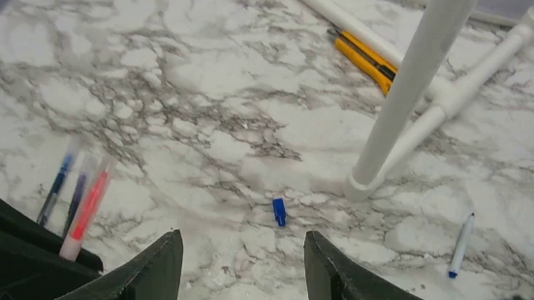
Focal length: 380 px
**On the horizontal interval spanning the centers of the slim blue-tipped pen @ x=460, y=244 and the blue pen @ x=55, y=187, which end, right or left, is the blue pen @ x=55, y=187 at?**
left

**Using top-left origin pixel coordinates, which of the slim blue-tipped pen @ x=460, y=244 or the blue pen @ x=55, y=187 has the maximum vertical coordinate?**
the slim blue-tipped pen

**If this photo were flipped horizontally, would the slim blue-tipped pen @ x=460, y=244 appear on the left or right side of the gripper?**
left

